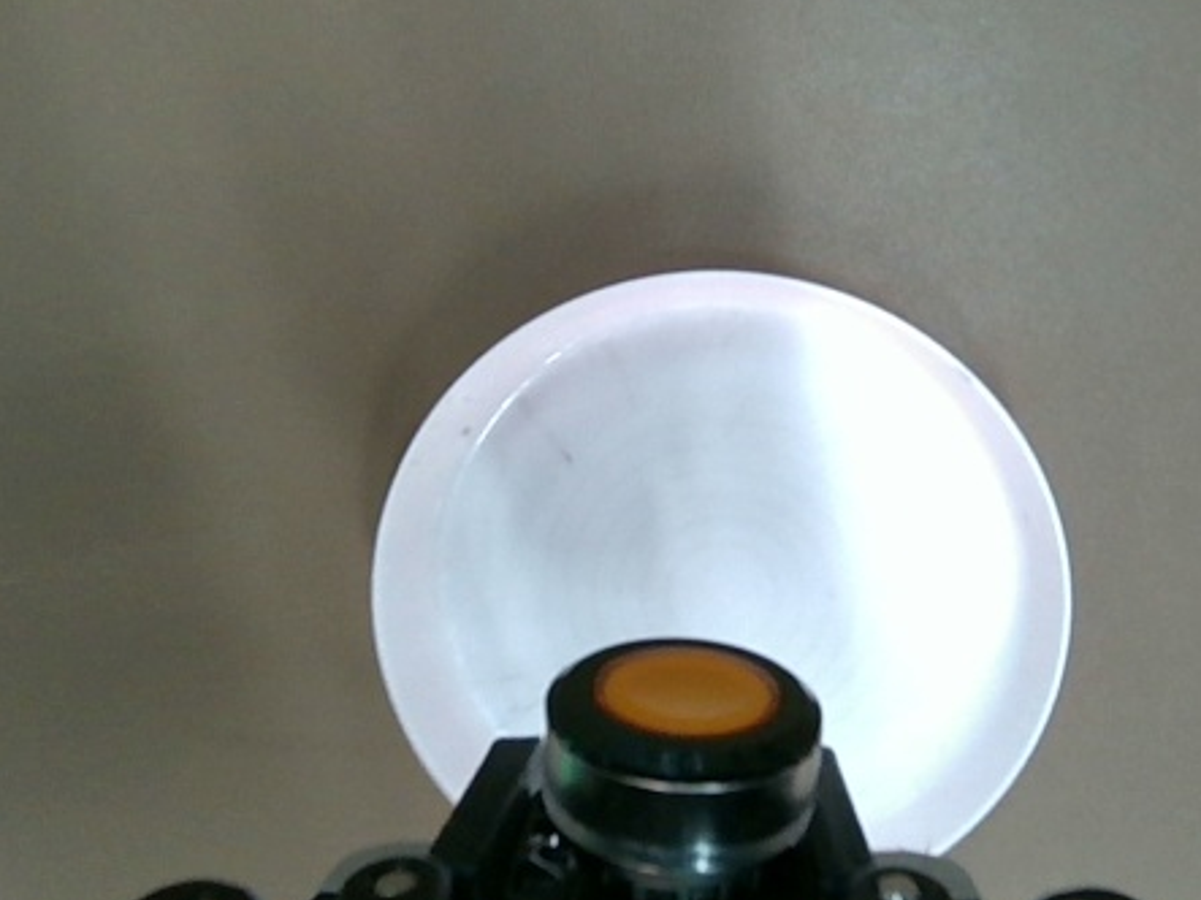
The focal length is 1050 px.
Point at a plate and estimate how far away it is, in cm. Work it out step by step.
Location: (738, 459)
Endpoints: (382, 509), (1069, 589)
Span in pixels = sqrt((1069 - 382)^2 + (589 - 509)^2) = 692 px
Physical span ≈ 18.3 cm
Depth = focal length * physical span / span in pixels = 1050 * 18.3 / 692 = 27.8 cm
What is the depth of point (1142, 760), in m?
0.304
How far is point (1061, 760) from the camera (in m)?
0.304
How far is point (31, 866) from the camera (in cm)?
31.8
